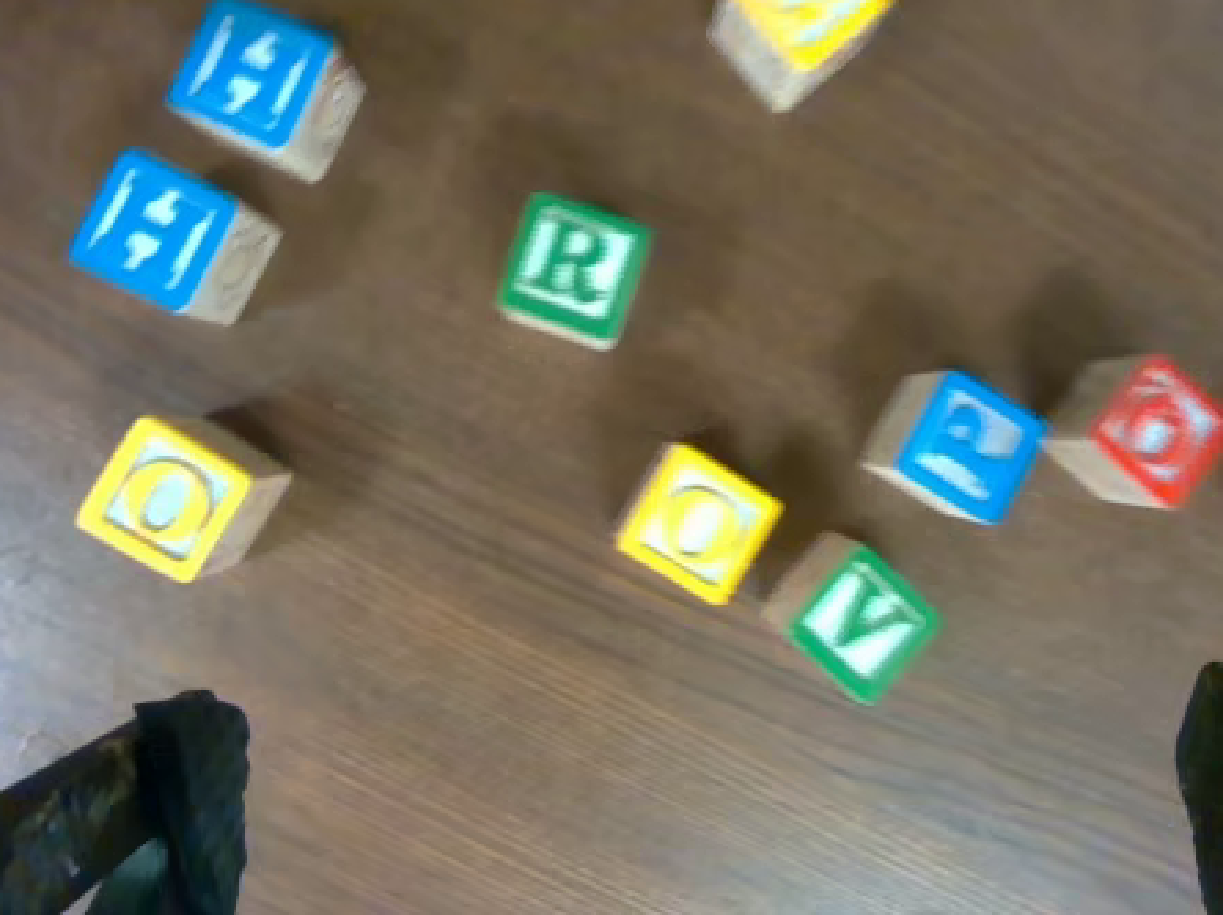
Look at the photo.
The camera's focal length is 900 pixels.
The green cube located at (578, 259) width?
=> 32 mm
In this picture, how far from the camera is the green cube located at (578, 259)?
=> 220 mm
